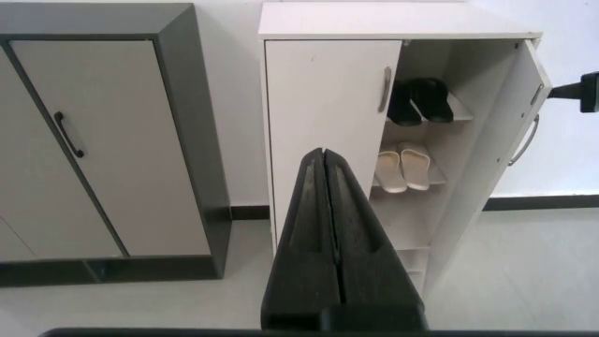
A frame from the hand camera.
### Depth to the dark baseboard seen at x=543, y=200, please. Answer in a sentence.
I'd estimate 126 centimetres.

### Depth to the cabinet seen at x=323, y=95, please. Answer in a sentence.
I'd estimate 60 centimetres.

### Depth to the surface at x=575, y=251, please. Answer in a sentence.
I'd estimate 112 centimetres.

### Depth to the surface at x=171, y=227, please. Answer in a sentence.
I'd estimate 84 centimetres.

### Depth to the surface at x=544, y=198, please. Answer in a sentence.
I'd estimate 126 centimetres.

